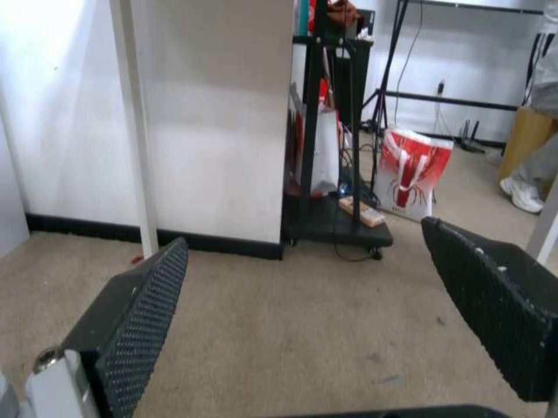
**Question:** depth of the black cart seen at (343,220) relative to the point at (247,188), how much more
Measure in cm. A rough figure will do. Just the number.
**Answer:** 18

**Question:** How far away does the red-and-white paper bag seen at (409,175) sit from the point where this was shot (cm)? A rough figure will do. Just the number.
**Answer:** 127

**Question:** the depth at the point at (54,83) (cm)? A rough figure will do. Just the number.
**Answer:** 84

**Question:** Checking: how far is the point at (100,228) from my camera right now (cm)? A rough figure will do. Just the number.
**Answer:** 98

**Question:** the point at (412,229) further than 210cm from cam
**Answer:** nope

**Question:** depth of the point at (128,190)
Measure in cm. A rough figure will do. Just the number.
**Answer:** 94

